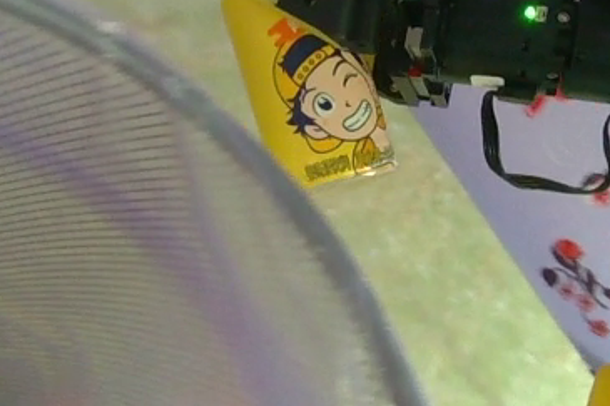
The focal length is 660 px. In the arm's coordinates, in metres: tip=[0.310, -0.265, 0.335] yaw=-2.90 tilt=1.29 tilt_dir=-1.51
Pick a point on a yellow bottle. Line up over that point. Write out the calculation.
Yellow bottle: pixel (313, 94)
Spot straight below the gripper: below the picture
Error right in the picture ≈ 0.076 m
Error up in the picture ≈ 0.184 m
Picture right, in the arm's axes = (cos(yaw), sin(yaw)) = (cos(-2.90), sin(-2.90)) = (-0.971, -0.239)
Picture up, in the arm's axes = (-sin(yaw), cos(yaw)) = (0.239, -0.971)
Move = error right × picture right + error up × picture up = 0.076 × (-0.971, -0.239) + 0.184 × (0.239, -0.971) = (-0.030, -0.197) m
New position = tip + move = (0.310, -0.265) + (-0.030, -0.197) = (0.280, -0.462) m
Length of the move = √((-0.030)² + (-0.197)²) = 0.199 m
Already lined up (within 0.02 m)? 0.199 ≥ 0.02, so no
